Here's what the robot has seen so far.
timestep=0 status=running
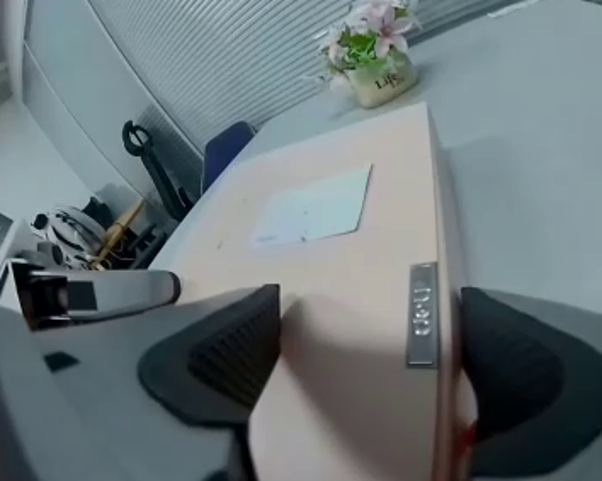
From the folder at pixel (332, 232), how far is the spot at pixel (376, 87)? about 35.2 cm
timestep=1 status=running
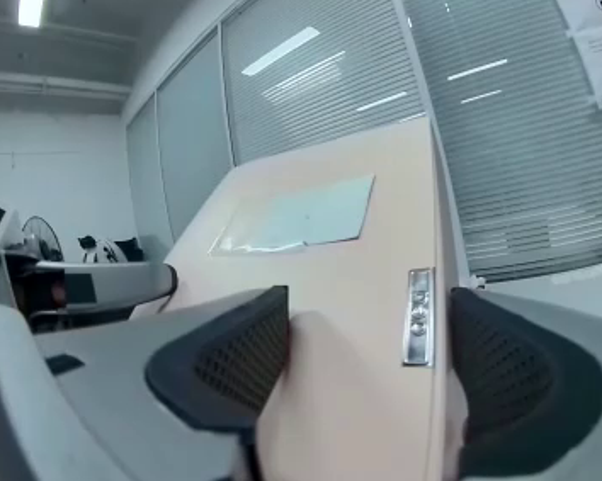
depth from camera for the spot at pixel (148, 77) about 212.8 cm
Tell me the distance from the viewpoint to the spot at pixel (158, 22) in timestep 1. about 190.2 cm
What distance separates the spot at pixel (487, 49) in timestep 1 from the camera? about 48.8 cm
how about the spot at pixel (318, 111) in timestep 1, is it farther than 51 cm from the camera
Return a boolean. true
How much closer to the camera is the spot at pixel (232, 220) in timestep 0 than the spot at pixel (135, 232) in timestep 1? 280.9 cm
